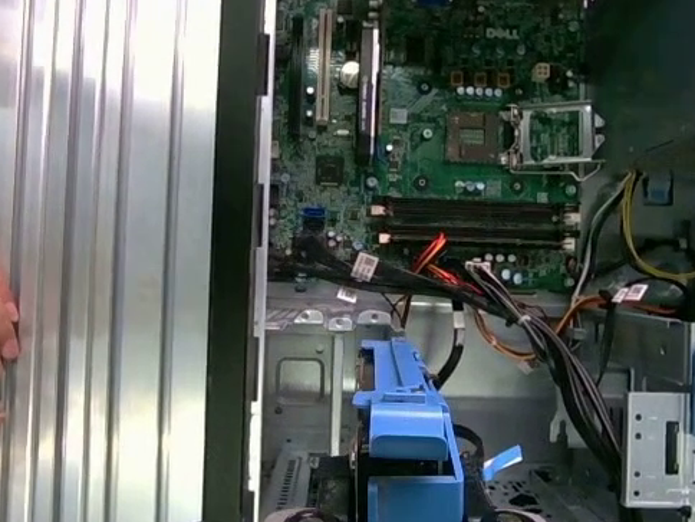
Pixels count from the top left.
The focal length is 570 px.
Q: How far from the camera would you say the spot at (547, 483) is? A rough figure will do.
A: 44 cm
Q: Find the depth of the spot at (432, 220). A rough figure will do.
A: 43 cm
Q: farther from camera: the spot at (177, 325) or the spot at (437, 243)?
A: the spot at (177, 325)
